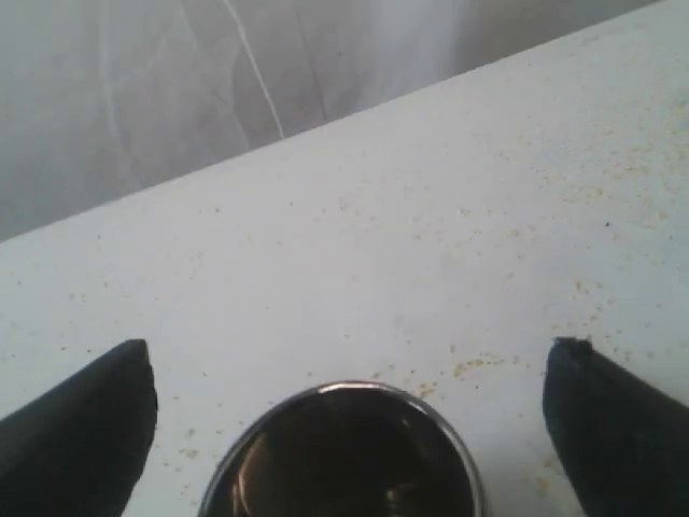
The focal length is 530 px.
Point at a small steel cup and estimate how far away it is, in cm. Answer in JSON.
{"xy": [346, 449], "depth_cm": 16.0}
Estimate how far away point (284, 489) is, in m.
0.155
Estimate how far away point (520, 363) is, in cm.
22.8
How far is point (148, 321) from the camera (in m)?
0.308
